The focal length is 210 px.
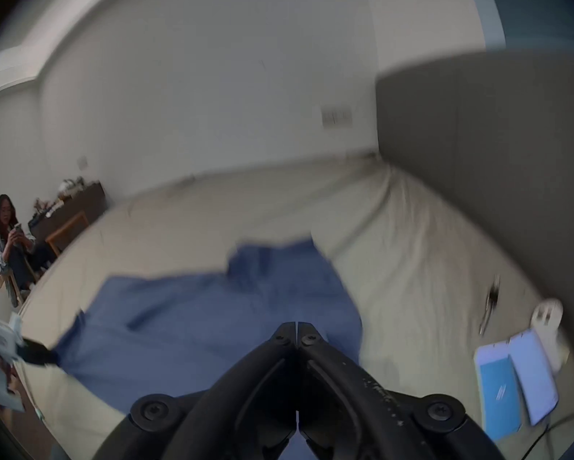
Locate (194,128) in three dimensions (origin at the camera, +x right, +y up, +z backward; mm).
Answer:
(-597, 646, -1140)

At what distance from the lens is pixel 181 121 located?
1110 mm

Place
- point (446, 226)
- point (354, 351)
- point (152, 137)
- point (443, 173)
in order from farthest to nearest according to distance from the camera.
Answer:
point (152, 137) → point (443, 173) → point (446, 226) → point (354, 351)

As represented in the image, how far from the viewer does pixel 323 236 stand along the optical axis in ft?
1.653

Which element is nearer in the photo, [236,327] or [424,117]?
[236,327]

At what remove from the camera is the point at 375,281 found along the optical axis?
0.352 metres

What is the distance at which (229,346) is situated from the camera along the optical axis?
28.4 cm

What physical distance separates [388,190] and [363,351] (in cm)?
58.9

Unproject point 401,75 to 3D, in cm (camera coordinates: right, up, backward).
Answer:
(46.6, 66.0, -61.7)

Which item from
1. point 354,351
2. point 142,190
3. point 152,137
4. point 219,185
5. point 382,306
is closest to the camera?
point 354,351

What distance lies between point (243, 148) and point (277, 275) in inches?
40.68

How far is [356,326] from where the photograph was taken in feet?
0.895

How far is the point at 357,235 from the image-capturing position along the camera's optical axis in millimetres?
483

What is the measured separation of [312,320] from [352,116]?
1.172 metres

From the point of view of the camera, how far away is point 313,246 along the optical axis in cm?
46.2

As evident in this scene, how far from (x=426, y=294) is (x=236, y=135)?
1.247 metres

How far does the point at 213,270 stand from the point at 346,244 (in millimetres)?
315

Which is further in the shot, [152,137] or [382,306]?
[152,137]

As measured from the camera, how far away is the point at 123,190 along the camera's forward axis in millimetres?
1378

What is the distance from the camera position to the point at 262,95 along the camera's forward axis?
103.5 cm

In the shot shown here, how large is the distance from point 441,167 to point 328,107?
0.780 metres

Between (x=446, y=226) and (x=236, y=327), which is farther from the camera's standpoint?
(x=446, y=226)

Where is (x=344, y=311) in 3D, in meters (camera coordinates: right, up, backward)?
(0.091, -0.130, -0.301)
